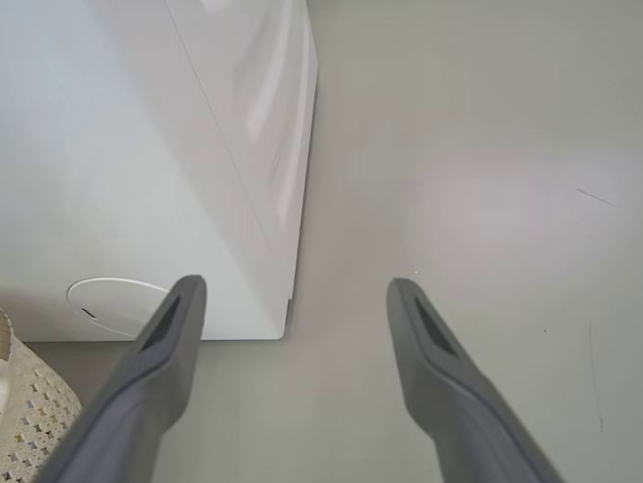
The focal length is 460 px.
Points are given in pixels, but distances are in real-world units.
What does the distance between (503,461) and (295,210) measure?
38.7 centimetres

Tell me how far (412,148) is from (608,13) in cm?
33.2

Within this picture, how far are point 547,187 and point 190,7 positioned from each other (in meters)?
0.363

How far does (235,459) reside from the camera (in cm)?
35.5

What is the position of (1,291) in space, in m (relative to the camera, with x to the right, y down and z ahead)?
(-0.246, 0.039, 0.338)

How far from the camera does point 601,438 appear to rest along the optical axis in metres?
0.323

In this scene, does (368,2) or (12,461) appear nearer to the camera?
(12,461)

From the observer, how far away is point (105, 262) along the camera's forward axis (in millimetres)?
294

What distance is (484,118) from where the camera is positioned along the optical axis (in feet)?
1.724

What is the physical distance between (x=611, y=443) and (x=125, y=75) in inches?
14.16

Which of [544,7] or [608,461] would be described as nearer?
[608,461]

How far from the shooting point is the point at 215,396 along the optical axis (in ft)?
1.272

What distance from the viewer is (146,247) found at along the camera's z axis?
0.275 m

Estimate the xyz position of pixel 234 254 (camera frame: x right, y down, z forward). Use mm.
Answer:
(-53, 8, 281)

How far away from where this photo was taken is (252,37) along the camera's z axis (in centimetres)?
33.2

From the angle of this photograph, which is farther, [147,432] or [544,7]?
[544,7]

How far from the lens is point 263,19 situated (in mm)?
365

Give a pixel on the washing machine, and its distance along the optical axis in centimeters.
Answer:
[58, 114], 19.4 centimeters
